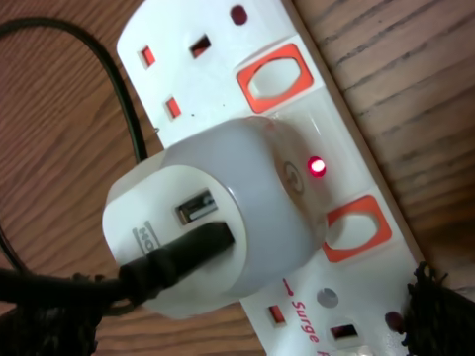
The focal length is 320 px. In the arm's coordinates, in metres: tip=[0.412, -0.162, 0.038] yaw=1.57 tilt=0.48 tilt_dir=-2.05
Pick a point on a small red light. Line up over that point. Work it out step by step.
Small red light: at (316, 163)
Spot straight below the gripper: (256, 294)
Gap right in the picture ≈ 0.011 m
Gap up in the picture ≈ 0.037 m
Picture right, in the arm's axes = (cos(yaw), sin(yaw)) = (cos(1.57), sin(1.57)) = (0.001, 1.000)
Picture up, in the arm's axes = (-sin(yaw), cos(yaw)) = (-1.000, 0.001)
Move = gap right · picture right + gap up · picture up = 0.011 · (0.001, 1.000) + 0.037 · (-1.000, 0.001) = (-0.037, 0.011) m
Target = tip + move = (0.412, -0.162) + (-0.037, 0.011) = (0.375, -0.151) m
Length of the move = √((-0.037)² + 0.011²) = 0.039 m
Lined up before the move (within 0.02 m)? 0.039 ≥ 0.02, so no
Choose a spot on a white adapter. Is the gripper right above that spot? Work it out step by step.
White adapter: at (224, 177)
Spot straight below the gripper: (256, 294)
Gap right in the picture ≈ -0.003 m
Gap up in the picture ≈ 0.038 m
Picture right, in the arm's axes = (cos(yaw), sin(yaw)) = (cos(1.57), sin(1.57)) = (0.001, 1.000)
Picture up, in the arm's axes = (-sin(yaw), cos(yaw)) = (-1.000, 0.001)
Move = gap right · picture right + gap up · picture up = -0.003 · (0.001, 1.000) + 0.038 · (-1.000, 0.001) = (-0.038, -0.003) m
Target = tip + move = (0.412, -0.162) + (-0.038, -0.003) = (0.374, -0.165) m
Length of the move = √((-0.038)² + (-0.003)²) = 0.038 m
Lined up (within 0.02 m)? 0.038 ≥ 0.02, so no
